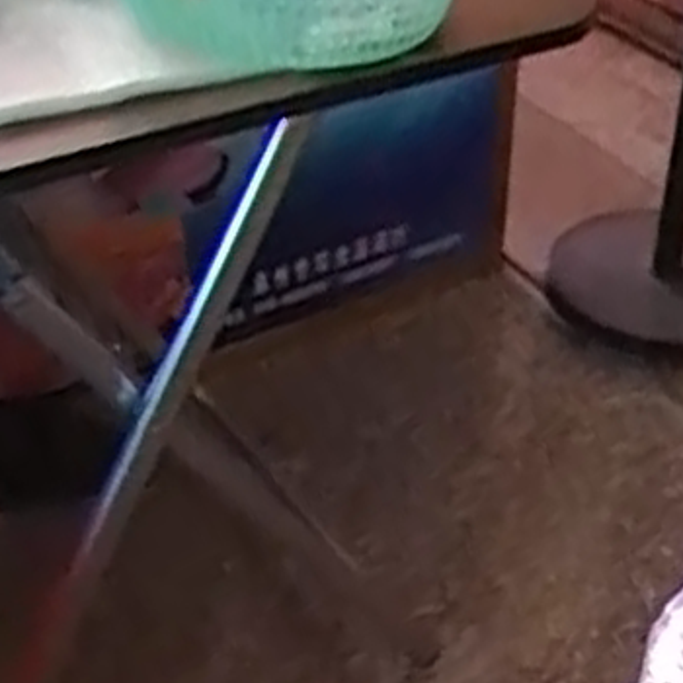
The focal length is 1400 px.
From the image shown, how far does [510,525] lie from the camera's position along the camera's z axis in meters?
1.460

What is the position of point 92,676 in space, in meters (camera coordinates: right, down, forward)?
(-0.239, 0.322, 1.348)

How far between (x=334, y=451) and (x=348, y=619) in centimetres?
22.7

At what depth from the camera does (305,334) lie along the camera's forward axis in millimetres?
1598

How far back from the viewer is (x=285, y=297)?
1.643m

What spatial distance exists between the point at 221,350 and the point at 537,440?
36.3 centimetres

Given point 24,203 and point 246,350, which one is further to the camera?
point 246,350

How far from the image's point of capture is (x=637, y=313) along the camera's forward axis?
6.026 ft

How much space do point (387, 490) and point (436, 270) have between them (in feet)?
1.110

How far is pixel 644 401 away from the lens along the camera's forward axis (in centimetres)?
159.9

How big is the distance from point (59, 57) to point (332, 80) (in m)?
0.147

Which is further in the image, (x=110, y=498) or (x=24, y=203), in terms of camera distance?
(x=24, y=203)

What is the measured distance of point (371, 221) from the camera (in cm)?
166.4

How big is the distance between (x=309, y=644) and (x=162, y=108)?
0.731 meters

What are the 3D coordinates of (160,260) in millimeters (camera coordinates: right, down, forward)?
(-193, -86, 1519)

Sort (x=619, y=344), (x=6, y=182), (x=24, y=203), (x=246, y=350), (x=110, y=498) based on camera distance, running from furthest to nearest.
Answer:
(x=619, y=344) > (x=246, y=350) > (x=24, y=203) > (x=110, y=498) > (x=6, y=182)

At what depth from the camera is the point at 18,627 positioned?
1330 millimetres

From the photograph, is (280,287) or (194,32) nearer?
(194,32)

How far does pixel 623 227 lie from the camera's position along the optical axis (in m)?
1.796

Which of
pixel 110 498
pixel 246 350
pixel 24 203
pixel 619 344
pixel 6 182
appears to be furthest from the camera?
pixel 619 344

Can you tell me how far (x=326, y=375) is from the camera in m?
1.556

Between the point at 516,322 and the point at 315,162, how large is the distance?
332 mm

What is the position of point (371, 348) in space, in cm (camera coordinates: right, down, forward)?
(3.5, 0.8, 158.3)
